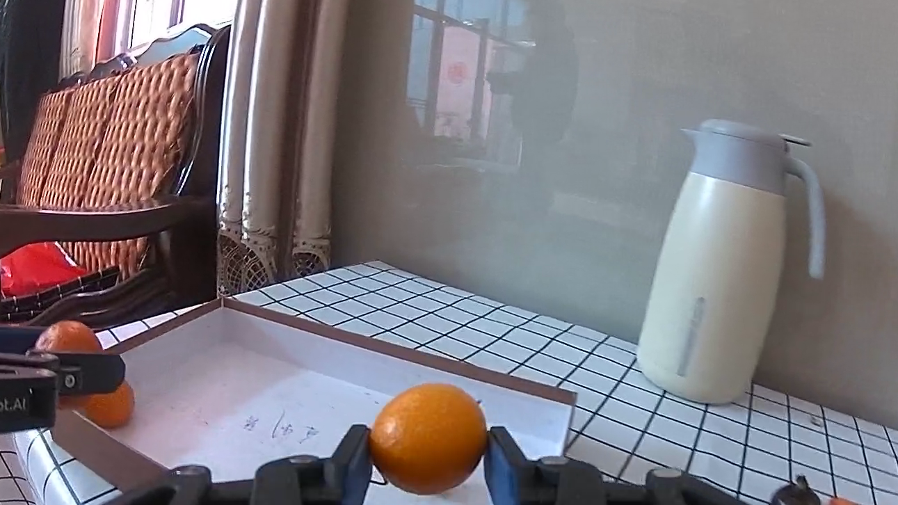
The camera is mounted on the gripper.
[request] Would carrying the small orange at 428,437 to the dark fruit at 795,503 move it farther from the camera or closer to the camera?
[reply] farther
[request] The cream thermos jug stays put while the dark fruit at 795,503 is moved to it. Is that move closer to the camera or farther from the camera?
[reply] farther
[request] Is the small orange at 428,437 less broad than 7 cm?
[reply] yes
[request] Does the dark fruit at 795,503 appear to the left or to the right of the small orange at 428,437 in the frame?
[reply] right
